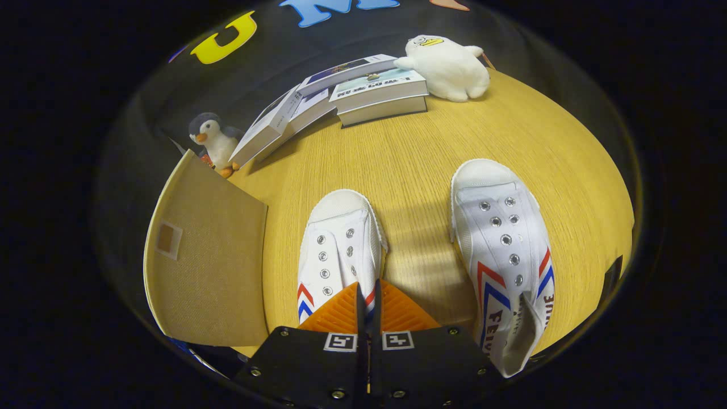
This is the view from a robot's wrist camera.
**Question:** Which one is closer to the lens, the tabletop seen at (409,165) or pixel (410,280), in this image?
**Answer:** Looks like pixel (410,280).

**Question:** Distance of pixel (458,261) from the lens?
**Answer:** Around 162 mm.

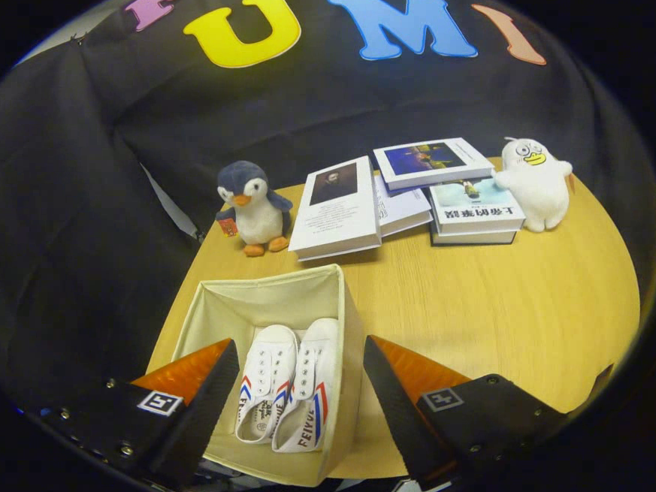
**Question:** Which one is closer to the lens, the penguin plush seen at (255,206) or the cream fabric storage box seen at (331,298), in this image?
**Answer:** Looks like the cream fabric storage box.

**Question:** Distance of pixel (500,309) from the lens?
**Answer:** Around 310 mm.

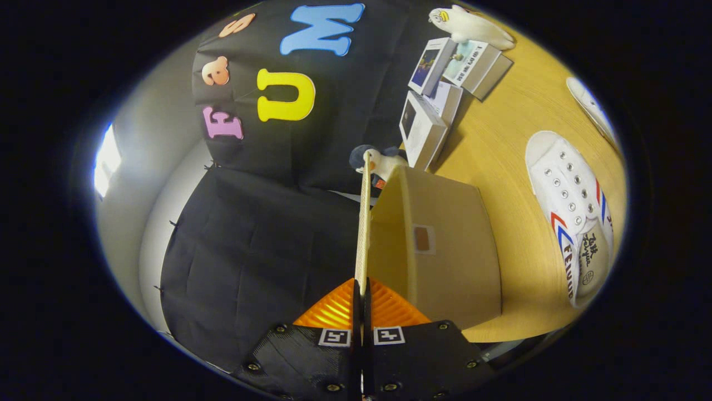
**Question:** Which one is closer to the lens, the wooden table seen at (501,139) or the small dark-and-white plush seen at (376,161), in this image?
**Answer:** Looks like the wooden table.

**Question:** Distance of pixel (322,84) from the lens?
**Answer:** Around 596 mm.

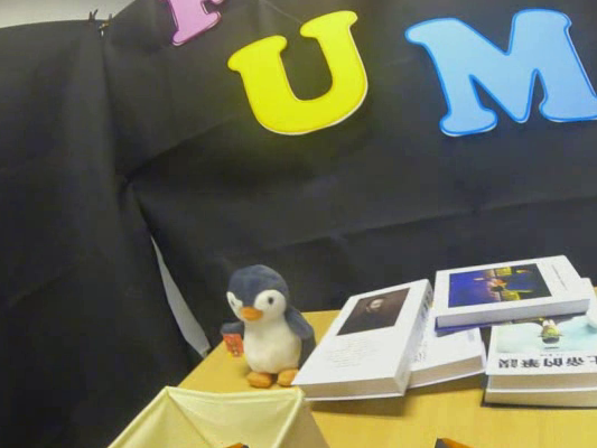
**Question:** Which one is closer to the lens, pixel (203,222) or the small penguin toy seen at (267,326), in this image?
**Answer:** Looks like the small penguin toy seen at (267,326).

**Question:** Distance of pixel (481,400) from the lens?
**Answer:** Around 384 mm.

